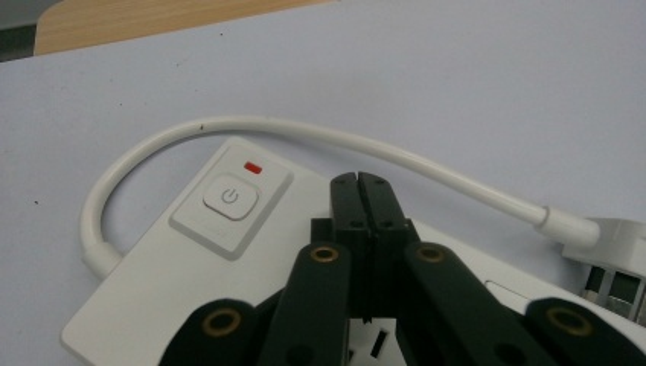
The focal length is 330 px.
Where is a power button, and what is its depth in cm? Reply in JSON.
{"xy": [229, 194], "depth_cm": 11.6}
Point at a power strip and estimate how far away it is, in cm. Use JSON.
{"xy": [217, 250], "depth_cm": 10.8}
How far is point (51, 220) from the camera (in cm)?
13.9
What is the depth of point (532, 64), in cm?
19.5
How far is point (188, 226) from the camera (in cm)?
11.0
